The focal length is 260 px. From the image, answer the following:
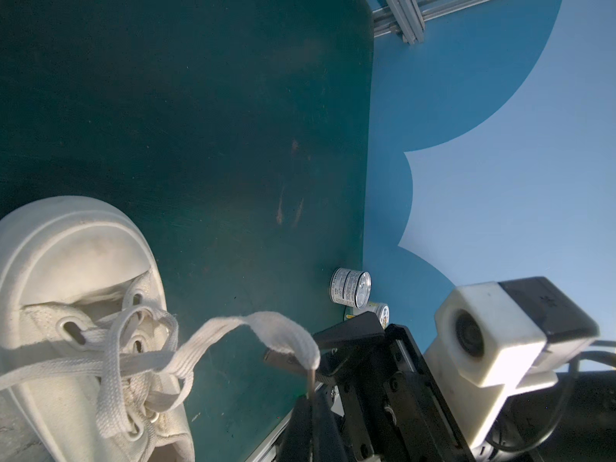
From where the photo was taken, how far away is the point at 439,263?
1.997 feet

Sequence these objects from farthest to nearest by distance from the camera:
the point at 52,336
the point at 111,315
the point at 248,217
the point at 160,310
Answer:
the point at 248,217
the point at 160,310
the point at 111,315
the point at 52,336

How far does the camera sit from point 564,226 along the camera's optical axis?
1.659 feet

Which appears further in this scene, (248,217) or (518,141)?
(518,141)

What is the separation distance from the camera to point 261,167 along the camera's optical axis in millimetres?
343

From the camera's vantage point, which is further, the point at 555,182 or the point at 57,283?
the point at 555,182

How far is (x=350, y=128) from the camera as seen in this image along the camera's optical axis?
53.9 cm

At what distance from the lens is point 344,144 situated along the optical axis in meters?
0.523

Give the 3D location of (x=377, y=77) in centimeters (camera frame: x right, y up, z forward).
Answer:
(16.0, 32.2, 60.5)

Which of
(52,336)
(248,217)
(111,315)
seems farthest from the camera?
(248,217)

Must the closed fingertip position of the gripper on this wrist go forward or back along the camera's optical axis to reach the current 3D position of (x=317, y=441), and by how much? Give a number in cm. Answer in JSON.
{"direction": "back", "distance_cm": 2.4}

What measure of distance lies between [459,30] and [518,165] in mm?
280

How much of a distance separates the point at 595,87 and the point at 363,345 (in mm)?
640

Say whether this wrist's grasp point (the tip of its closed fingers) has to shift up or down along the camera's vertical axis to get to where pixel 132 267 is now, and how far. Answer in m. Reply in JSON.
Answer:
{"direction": "up", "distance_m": 0.032}

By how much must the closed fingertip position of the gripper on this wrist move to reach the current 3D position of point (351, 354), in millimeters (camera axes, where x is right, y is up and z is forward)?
(30, -23, 83)

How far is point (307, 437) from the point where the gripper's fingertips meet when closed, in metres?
0.022

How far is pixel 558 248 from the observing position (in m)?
0.513

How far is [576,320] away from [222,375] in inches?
13.34

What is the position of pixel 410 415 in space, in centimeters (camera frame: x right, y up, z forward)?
(5.9, -9.9, 14.1)

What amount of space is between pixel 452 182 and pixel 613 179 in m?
0.258

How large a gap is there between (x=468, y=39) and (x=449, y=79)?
0.068 meters

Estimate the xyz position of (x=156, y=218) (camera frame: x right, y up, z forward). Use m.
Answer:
(-0.138, 0.009, 0.240)

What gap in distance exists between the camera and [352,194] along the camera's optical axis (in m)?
0.575

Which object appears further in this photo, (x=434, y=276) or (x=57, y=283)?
(x=434, y=276)

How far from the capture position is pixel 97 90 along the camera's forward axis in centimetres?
19.9

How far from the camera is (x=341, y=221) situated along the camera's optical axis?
54.4 cm

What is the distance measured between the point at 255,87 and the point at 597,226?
0.654 metres
